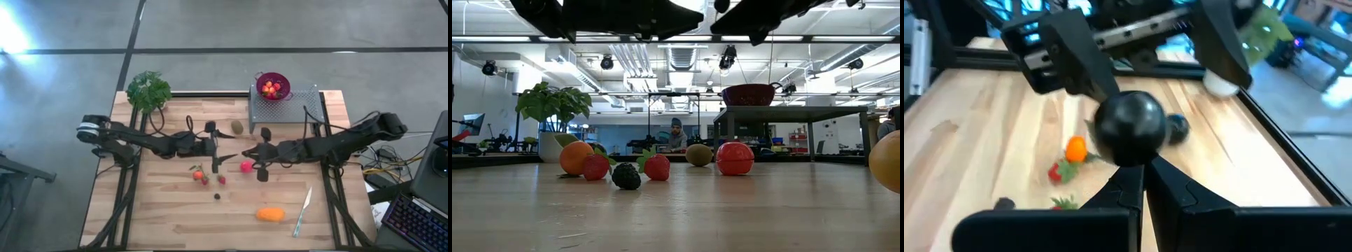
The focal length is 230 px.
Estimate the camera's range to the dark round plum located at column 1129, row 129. around 68 millimetres
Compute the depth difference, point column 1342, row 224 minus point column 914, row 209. around -248 millimetres
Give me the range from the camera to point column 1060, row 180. around 332 millimetres
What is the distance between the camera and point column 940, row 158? around 343 millimetres
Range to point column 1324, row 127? around 2113 millimetres
